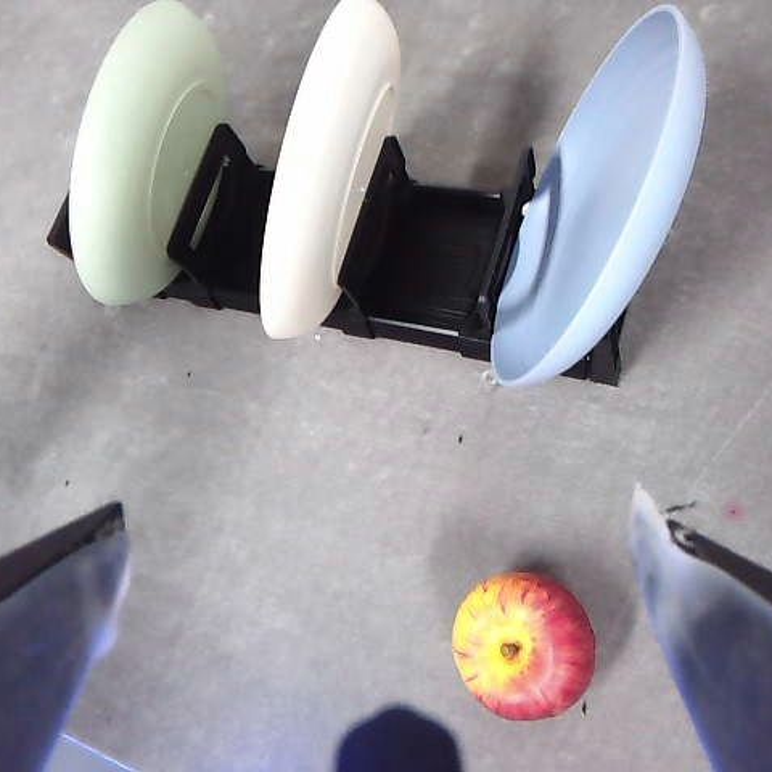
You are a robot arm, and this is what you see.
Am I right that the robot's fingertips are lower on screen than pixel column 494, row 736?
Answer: No.
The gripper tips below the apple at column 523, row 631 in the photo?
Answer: No.
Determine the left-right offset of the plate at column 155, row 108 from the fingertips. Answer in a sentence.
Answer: Laterally, the plate at column 155, row 108 lies away from the gripper tips by 13 cm to the left.
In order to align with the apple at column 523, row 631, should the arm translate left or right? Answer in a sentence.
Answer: Relative to the gripper, the apple at column 523, row 631 is on the right.
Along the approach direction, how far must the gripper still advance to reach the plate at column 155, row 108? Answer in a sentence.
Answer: Along where the gripper points, the separation between its tips and the plate at column 155, row 108 is 33 cm.
